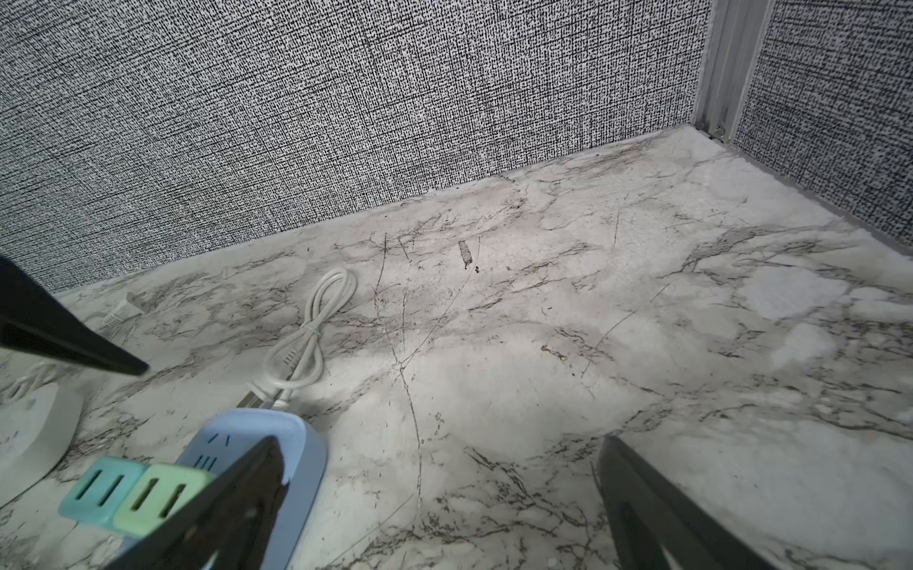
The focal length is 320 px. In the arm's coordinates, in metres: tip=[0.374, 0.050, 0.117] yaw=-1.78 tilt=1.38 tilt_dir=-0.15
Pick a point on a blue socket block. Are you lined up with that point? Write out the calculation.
Blue socket block: at (90, 503)
Going straight down, the gripper lands at: (499, 554)
Error right in the picture ≈ -0.184 m
Error up in the picture ≈ 0.015 m
Picture right, in the arm's axes = (cos(yaw), sin(yaw)) = (cos(-1.78), sin(-1.78)) = (-0.208, -0.978)
Picture up, in the arm's axes = (-sin(yaw), cos(yaw)) = (0.978, -0.208)
Move = error right × picture right + error up × picture up = -0.184 × (-0.208, -0.978) + 0.015 × (0.978, -0.208) = (0.053, 0.177) m
Target = tip + move = (0.374, 0.050) + (0.053, 0.177) = (0.427, 0.227) m
Distance to move = √(0.053² + 0.177²) = 0.185 m
Lined up (within 0.02 m)? 0.185 ≥ 0.02, so no
